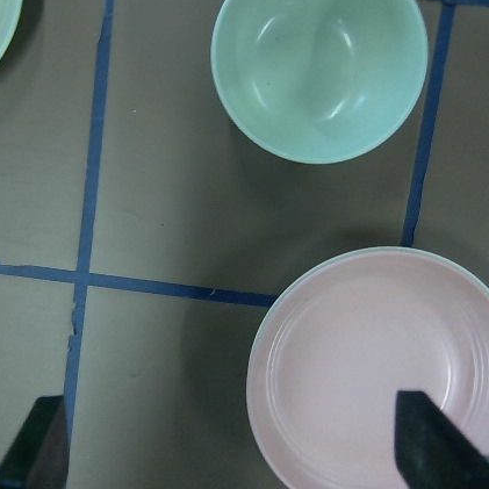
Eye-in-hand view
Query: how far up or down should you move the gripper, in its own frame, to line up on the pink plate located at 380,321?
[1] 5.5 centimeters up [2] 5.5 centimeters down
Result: 2
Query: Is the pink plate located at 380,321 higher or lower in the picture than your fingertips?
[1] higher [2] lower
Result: 1
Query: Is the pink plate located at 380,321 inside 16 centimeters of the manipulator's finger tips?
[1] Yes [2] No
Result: 2
